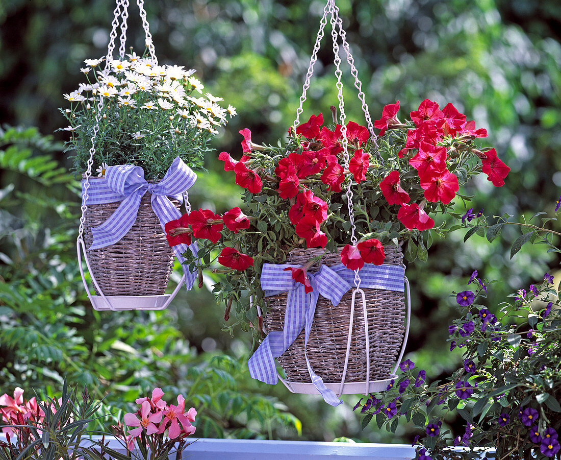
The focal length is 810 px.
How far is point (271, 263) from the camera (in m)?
1.263
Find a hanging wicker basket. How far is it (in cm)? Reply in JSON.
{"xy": [338, 330], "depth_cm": 124.9}
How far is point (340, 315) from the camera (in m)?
1.244
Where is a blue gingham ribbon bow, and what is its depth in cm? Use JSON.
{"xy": [306, 310], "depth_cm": 123.8}
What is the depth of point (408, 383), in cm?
125.5
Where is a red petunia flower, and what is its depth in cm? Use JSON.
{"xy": [414, 217], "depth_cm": 117.0}
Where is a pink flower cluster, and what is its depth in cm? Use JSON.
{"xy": [161, 417], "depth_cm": 132.8}
